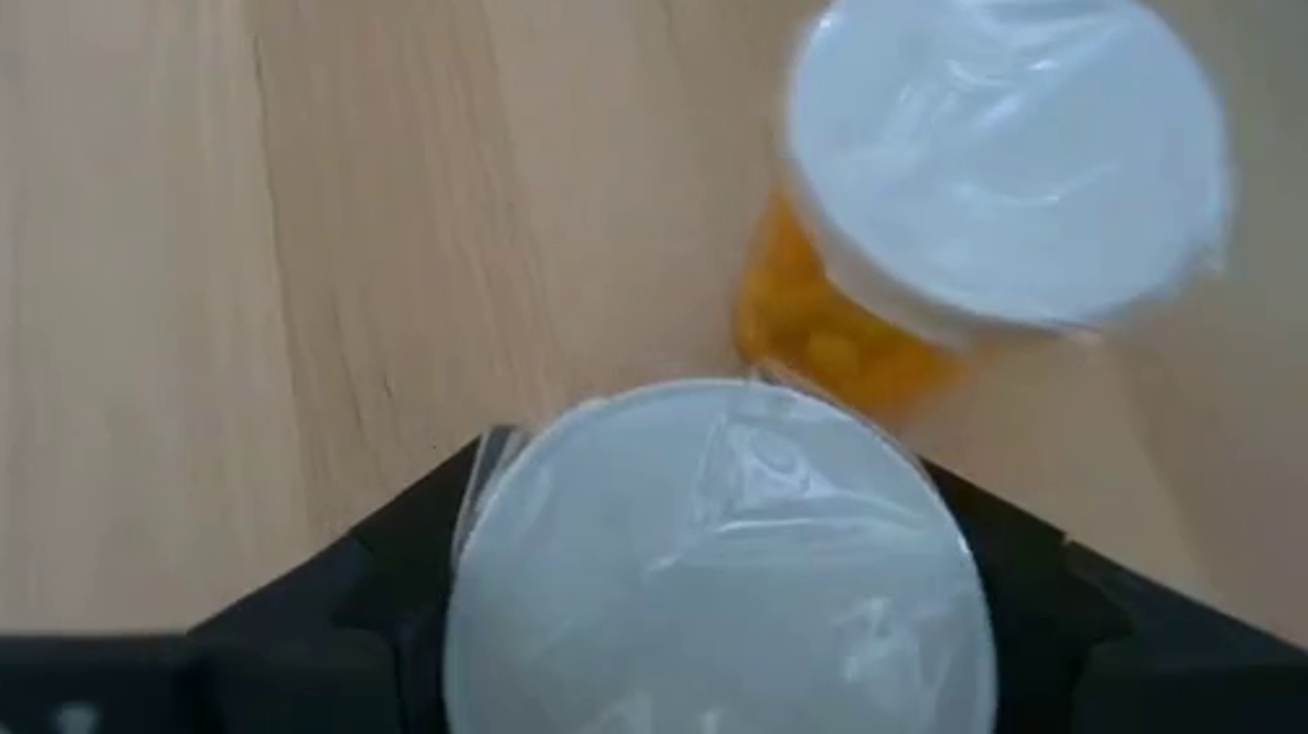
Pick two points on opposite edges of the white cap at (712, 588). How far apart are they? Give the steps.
Real size ≈ 4.5 cm
Edge pixels: (452, 588), (982, 588)
Size in the image = 982 - 452 = 530 px
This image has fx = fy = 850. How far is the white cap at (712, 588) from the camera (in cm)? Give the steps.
Distance from the camera = focal length * real size / size in the image = 850 * 4.5 / 530 = 7.2 cm
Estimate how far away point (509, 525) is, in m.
0.072
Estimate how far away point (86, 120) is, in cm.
16.1
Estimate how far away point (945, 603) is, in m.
0.070
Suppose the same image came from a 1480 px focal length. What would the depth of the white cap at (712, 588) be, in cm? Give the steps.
Distance from the camera = focal length * real size / size in the image = 1480 * 4.5 / 530 = 12.6 cm
